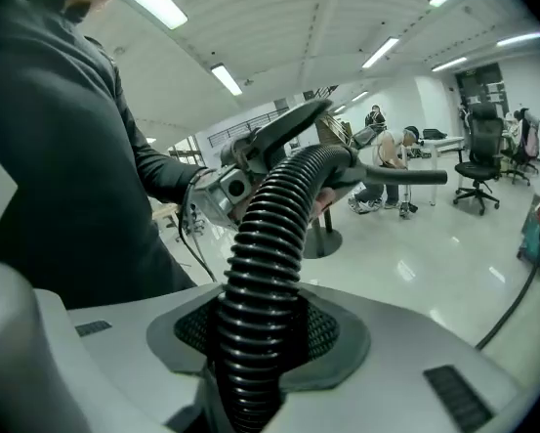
Work out how far the point at (377,240) is from the camera's viewpoint.
1. 26 cm 2. 12 cm 3. 58 cm 4. 128 cm
4.
depth from camera for the point at (361,224)
1. 81 cm 2. 160 cm
2.
distance from camera to the point at (178,108)?
1. 146 cm 2. 258 cm
2.
The point at (266,96) vs the point at (379,271), which is nearer the lens?
1. the point at (379,271) 2. the point at (266,96)
1.
Let me know the depth of the point at (190,105).
1. 151 cm 2. 484 cm 3. 270 cm
3.
The point at (279,74) — depth?
1. 259 cm 2. 94 cm 3. 156 cm 4. 429 cm
1.
